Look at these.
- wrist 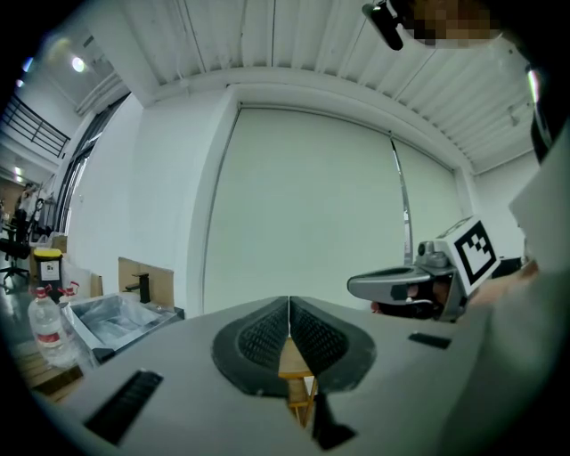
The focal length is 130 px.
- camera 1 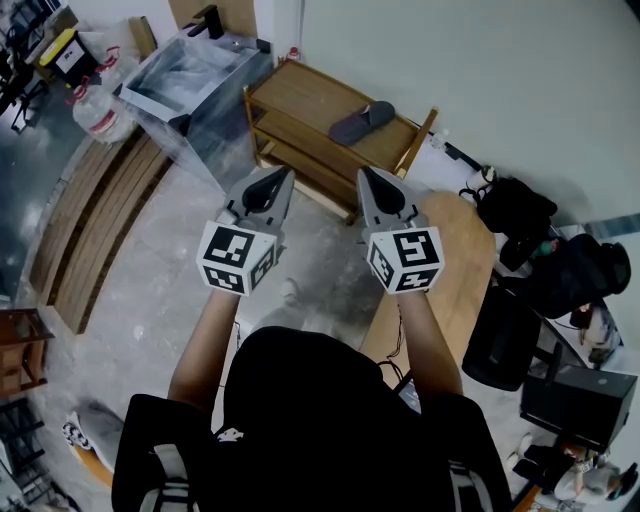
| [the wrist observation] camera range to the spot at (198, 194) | 74.1cm |
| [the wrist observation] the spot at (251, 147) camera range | 102.4cm |
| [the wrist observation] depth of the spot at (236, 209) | 91.9cm |
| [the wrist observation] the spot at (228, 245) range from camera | 87.0cm |
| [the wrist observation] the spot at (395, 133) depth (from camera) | 118.8cm |
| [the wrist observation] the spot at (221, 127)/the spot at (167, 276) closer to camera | the spot at (167, 276) |
